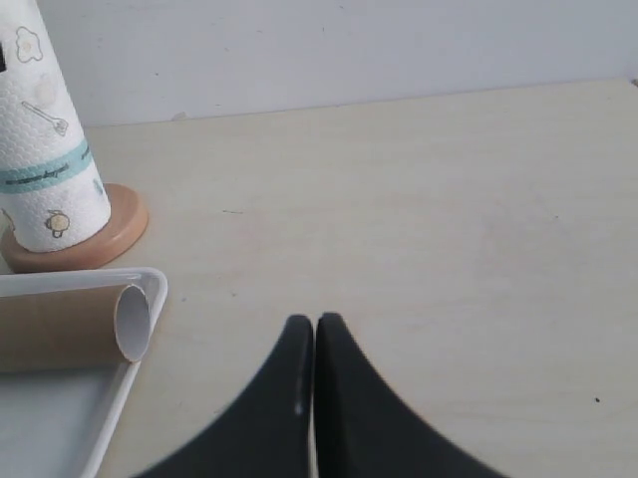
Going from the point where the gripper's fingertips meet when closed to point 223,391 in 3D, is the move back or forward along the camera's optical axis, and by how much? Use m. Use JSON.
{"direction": "forward", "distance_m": 0.194}

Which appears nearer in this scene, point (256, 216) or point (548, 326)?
point (548, 326)

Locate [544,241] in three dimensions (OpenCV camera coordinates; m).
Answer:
(0.182, 0.018, 0.397)

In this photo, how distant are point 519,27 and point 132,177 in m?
0.486

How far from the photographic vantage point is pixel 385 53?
2.006ft

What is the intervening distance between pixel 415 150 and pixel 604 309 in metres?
0.262

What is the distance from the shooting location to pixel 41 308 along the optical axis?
31.4 centimetres

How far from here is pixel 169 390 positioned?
0.320m

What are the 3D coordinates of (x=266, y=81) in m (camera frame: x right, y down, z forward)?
(-0.066, -0.179, 0.639)

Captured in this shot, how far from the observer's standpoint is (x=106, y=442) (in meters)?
0.292

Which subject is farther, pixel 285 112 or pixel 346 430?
pixel 285 112

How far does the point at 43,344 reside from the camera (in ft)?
1.012

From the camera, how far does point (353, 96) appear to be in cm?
64.9

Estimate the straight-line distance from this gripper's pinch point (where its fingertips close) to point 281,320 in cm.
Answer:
24.3

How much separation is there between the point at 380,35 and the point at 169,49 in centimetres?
26.1

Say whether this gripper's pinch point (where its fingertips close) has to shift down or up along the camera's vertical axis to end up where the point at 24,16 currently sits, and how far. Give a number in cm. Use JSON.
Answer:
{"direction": "up", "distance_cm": 17.0}

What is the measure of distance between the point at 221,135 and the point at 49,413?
389mm

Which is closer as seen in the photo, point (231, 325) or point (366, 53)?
point (231, 325)

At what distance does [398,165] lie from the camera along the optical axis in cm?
51.9

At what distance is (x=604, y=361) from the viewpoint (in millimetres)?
302

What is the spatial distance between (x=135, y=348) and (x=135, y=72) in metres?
0.431

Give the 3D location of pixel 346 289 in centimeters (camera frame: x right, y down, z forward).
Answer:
(2.2, 5.4, 37.7)

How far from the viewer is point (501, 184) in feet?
1.537

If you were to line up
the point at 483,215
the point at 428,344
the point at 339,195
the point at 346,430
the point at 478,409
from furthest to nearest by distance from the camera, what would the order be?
the point at 339,195 > the point at 483,215 > the point at 428,344 > the point at 478,409 > the point at 346,430

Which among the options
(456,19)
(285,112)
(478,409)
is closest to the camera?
(478,409)

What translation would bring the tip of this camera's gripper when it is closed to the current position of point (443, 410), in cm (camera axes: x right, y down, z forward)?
(7.3, 8.0, 16.7)

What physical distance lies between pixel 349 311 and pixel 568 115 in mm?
386
